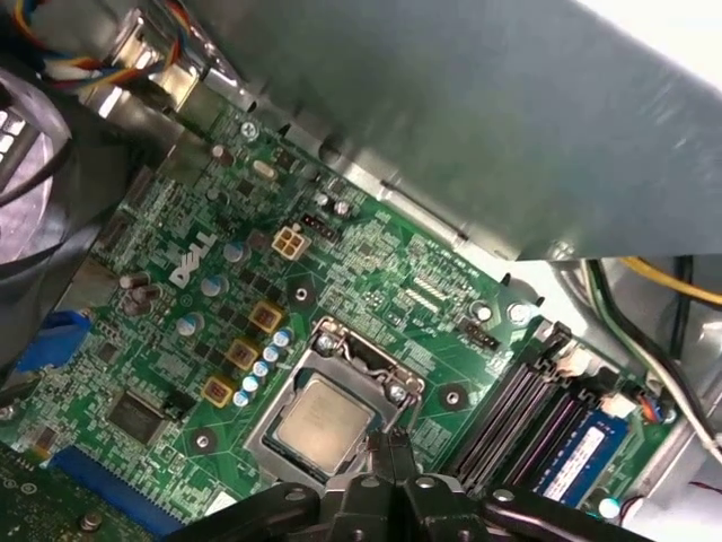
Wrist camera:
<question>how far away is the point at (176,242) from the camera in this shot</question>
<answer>Maybe 18.8 centimeters.</answer>
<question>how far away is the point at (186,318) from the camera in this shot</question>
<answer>Maybe 18.0 centimeters.</answer>
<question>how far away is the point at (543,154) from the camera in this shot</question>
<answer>Maybe 7.5 centimeters.</answer>
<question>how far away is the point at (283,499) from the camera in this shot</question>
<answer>Maybe 9.8 centimeters.</answer>
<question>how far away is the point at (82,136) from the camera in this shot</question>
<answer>Maybe 11.4 centimeters.</answer>
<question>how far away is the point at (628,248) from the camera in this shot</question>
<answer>Maybe 9.0 centimeters.</answer>
